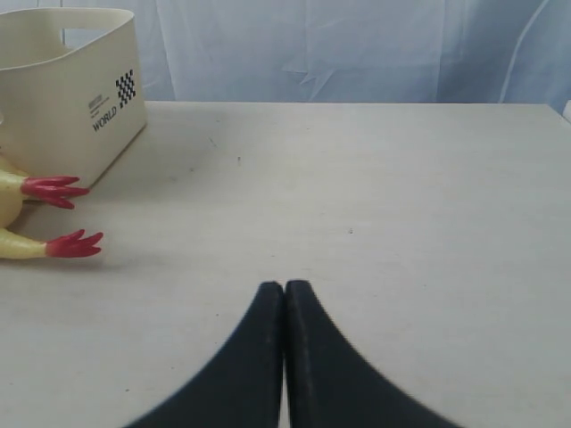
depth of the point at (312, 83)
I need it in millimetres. 763 millimetres
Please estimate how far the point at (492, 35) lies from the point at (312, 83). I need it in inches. 11.2 inches
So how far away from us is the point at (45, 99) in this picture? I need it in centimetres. 39.5 centimetres
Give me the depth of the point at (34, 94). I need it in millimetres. 386 millimetres
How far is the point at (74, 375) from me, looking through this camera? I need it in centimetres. 29.4 centimetres
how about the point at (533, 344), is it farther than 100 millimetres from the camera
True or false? true
